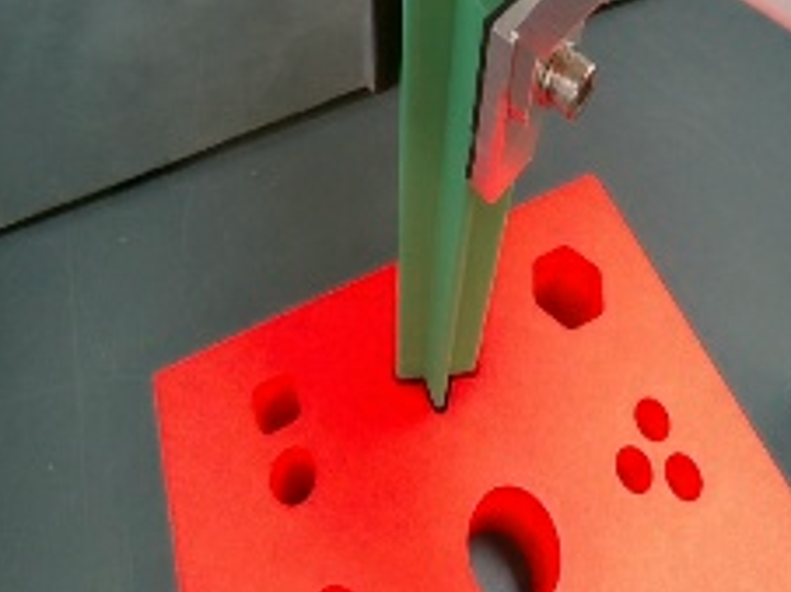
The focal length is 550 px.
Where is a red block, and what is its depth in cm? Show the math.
Position in the image: (355, 467)
Edges: (162, 422), (747, 422)
Apparent size = 747 - 162 = 585 px
True size ~ 24.5 cm
Distance from the camera = focal length * true size / apparent size = 550 * 24.5 / 585 = 23.0 cm
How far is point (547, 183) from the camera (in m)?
0.354
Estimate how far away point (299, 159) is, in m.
0.358
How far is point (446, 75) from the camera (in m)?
0.138
